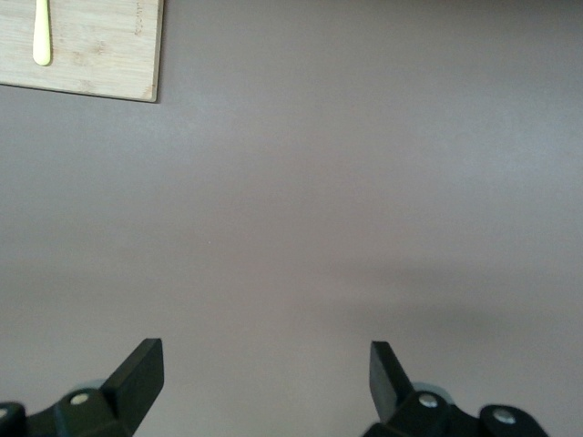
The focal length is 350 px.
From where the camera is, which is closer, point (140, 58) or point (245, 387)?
point (140, 58)

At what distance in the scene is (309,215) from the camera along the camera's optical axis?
0.55m

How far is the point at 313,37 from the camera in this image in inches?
20.23

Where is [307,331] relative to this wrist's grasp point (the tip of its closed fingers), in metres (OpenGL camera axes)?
(0.033, -0.124, -0.413)

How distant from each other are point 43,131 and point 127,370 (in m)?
0.56

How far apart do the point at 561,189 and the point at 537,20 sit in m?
0.25

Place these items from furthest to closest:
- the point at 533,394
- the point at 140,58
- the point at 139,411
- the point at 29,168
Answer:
the point at 533,394, the point at 29,168, the point at 140,58, the point at 139,411

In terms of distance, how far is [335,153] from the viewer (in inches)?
21.14

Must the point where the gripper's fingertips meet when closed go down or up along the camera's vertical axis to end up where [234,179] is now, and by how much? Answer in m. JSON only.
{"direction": "up", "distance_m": 0.122}

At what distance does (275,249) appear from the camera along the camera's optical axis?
0.56 m

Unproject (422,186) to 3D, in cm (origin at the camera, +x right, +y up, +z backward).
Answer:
(19.8, 5.2, -54.3)

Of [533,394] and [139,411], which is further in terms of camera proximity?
[533,394]

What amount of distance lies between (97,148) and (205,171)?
0.556ft

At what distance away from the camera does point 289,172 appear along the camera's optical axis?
1.778 feet

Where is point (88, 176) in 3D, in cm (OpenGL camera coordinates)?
(-31.9, 6.8, -54.5)

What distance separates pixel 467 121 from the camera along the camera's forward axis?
52.8cm

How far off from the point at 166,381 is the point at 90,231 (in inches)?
11.00

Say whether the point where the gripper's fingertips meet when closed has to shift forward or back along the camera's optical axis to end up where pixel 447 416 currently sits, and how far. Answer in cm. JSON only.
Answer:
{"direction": "back", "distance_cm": 6.4}

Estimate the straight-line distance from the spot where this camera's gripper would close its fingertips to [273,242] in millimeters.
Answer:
395

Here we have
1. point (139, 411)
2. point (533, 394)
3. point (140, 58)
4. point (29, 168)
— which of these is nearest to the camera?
point (139, 411)

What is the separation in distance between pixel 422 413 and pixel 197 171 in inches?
19.62

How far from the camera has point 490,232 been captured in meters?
0.55

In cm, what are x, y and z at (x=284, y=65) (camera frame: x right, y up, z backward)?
(-1.4, 22.9, -52.0)

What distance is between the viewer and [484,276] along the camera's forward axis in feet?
1.84

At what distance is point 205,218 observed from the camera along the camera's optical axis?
0.55 metres

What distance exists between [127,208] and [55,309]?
21.5cm

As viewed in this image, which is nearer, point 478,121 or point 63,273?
point 478,121
